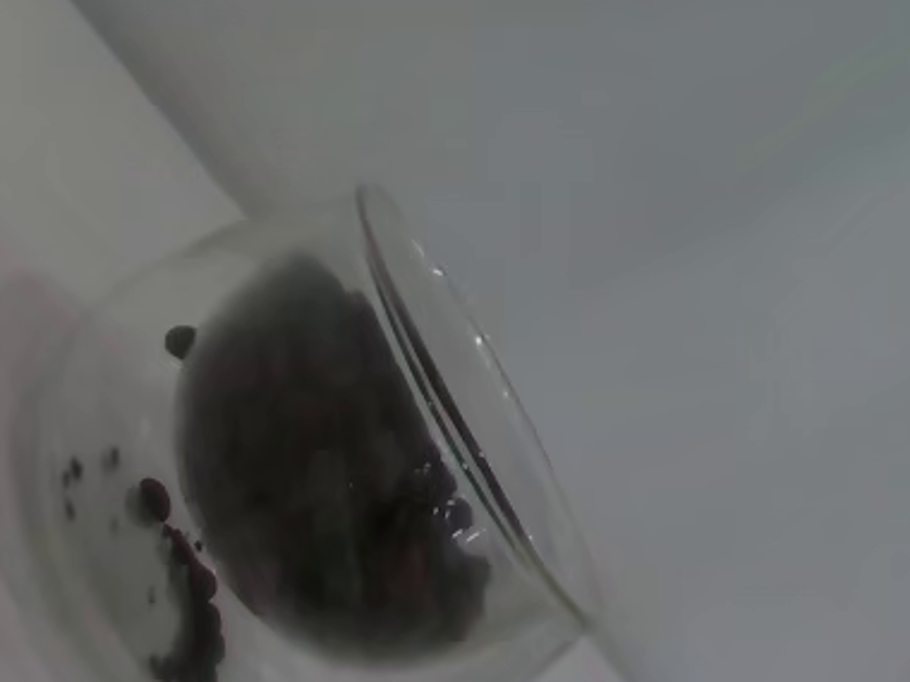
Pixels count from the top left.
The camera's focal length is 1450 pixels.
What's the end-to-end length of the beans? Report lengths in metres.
0.065
